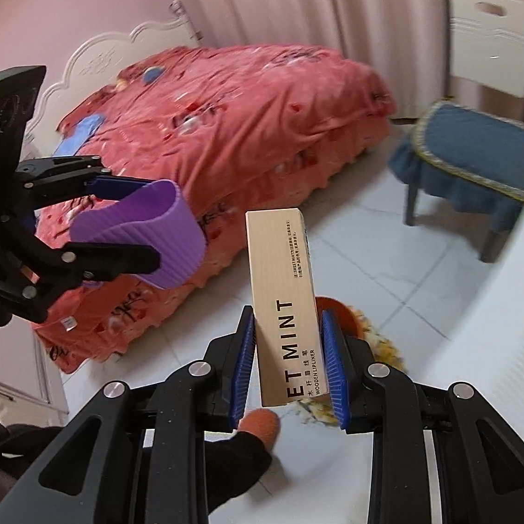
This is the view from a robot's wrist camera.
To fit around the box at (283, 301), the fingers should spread 3 centimeters.
